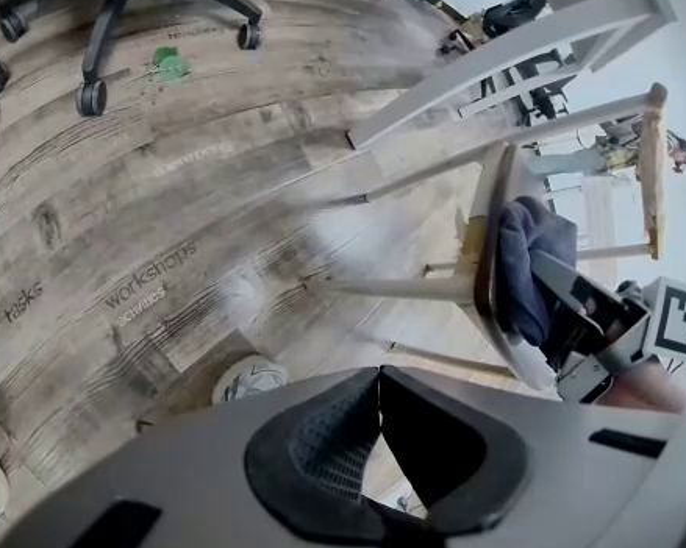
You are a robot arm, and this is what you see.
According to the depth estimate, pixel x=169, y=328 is three hundred eighty-six millimetres from the camera.
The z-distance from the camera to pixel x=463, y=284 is two hundred nineteen millimetres.
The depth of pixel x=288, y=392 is eighty-eight millimetres.
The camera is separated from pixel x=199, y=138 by four hundred six millimetres.
